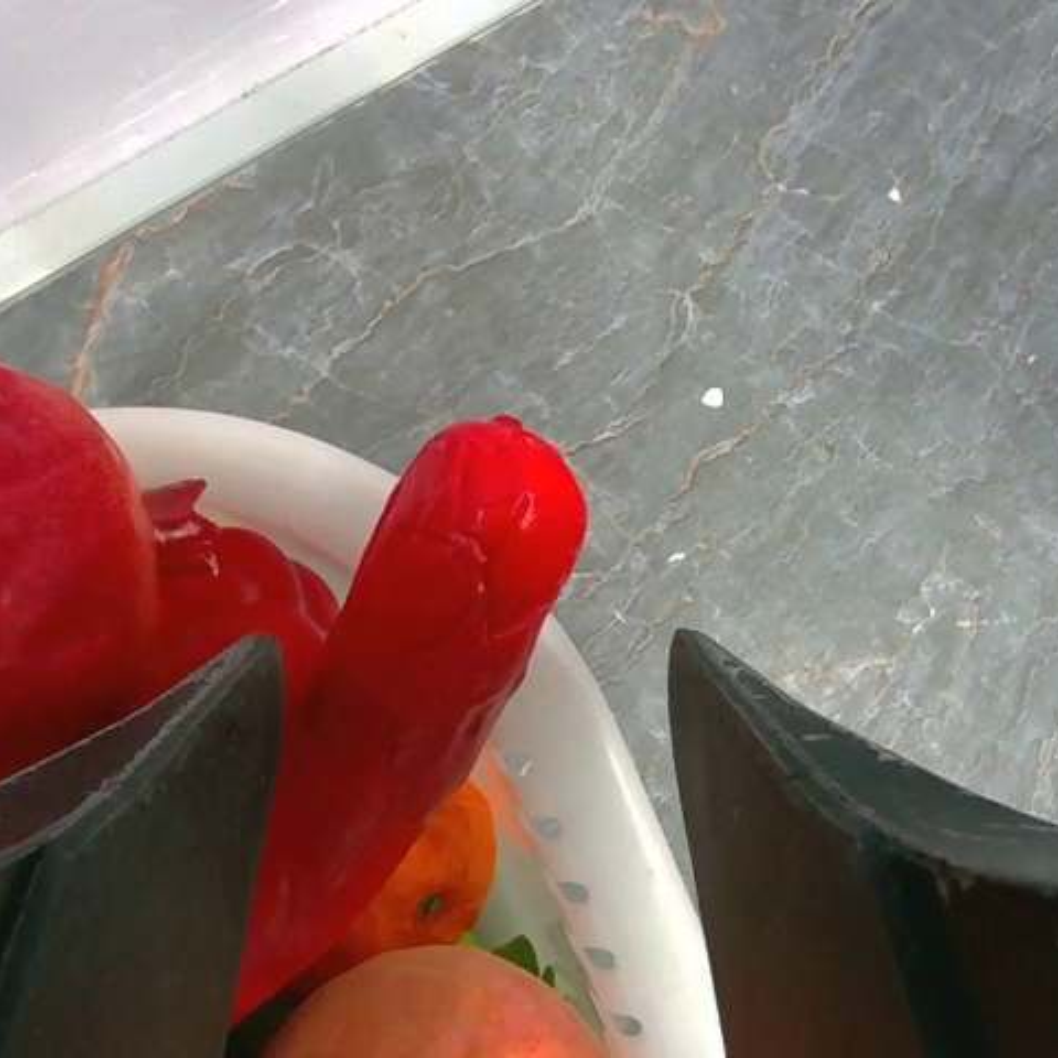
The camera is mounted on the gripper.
[request] Say the depth of the red pepper located at (466, 567). In inches, please. Leave out the unit.
[reply] 5.0
[request] What's the camera depth reading for the fruit located at (426, 1001)? In inches, please. Leave out the unit.
[reply] 6.6
[request] Measure the width of the red pepper located at (466, 567) from the image. In inches, please. Leave out the unit.
[reply] 1.0
